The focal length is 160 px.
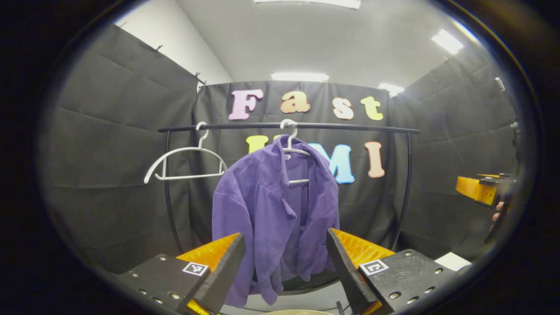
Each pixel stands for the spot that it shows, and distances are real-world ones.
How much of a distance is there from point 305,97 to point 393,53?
2.18m

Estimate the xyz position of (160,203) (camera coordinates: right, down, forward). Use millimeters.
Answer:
(-841, 374, 842)

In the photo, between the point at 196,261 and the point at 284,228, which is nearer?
the point at 196,261

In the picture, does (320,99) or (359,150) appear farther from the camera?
(320,99)

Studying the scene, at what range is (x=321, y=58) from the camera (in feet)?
7.41

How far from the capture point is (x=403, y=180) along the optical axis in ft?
3.03

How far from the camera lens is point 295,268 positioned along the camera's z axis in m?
0.50

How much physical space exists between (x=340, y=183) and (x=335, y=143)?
348mm

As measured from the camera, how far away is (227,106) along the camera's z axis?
1.36 m

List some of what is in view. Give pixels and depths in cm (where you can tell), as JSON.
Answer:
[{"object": "purple shirt", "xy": [274, 215], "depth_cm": 35.8}, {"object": "empty white hanger", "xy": [181, 163]}, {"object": "black rail", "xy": [311, 126], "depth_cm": 47.6}]

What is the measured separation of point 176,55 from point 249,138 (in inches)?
61.88

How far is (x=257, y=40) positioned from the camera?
6.277 feet

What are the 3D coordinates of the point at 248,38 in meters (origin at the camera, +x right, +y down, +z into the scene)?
(-0.531, -2.220, 1.873)

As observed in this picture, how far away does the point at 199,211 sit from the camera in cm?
110.1

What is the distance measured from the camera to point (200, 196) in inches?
43.78

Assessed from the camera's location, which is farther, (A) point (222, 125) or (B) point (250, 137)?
(B) point (250, 137)

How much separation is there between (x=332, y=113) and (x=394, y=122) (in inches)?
22.44

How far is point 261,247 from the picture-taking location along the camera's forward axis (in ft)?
1.13
